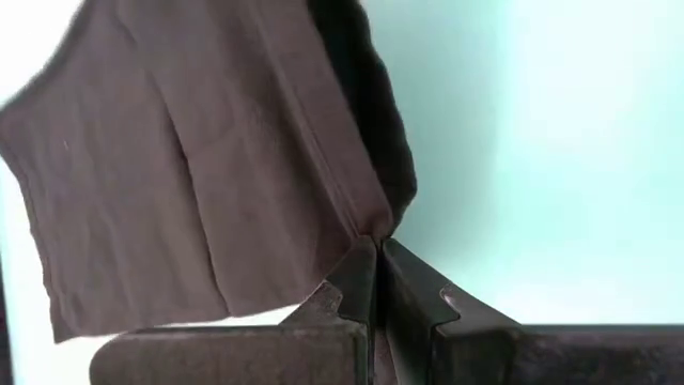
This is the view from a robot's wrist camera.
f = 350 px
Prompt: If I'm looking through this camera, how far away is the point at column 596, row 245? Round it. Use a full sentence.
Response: The point at column 596, row 245 is at a depth of 13 centimeters.

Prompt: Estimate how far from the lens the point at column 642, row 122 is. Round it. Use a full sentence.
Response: From the lens, the point at column 642, row 122 is about 12 centimeters away.

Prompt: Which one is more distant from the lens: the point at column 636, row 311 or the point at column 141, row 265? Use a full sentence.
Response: Out of the point at column 636, row 311 and the point at column 141, row 265, the one further from the camera is the point at column 141, row 265.

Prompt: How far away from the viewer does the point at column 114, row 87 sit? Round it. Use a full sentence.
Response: The point at column 114, row 87 appears at a camera distance of 24 centimeters.

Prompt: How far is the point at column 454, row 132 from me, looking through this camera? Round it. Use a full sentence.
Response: The distance between the lens and the point at column 454, row 132 is 15 centimeters.

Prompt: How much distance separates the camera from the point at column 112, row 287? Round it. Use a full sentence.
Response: The distance from the camera to the point at column 112, row 287 comes out to 28 centimeters.

